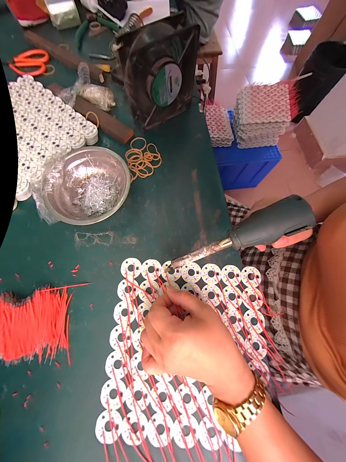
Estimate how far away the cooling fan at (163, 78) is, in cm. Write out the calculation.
Edge pixels: (157, 20), (157, 125)
Actual span ≈ 18.2 cm
Span in the image = 125 - 20 = 105 px
Focal length ≈ 160 px
Distance from the camera = focal length * actual span / span in the image = 160 * 18.2 / 105 = 27.7 cm
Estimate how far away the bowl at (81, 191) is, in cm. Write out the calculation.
Edge pixels: (42, 186), (130, 186)
Actual span ≈ 14.2 cm
Span in the image = 130 - 42 = 88 px
Distance from the camera = focal length * actual span / span in the image = 160 * 14.2 / 88 = 25.8 cm
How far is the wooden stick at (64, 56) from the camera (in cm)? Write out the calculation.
Edge pixels: (24, 32), (103, 79)
Actual span ≈ 20.5 cm
Span in the image = sqrt((103 - 24)^2 + (79 - 32)^2) = 92 px
Distance from the camera = focal length * actual span / span in the image = 160 * 20.5 / 92 = 35.7 cm
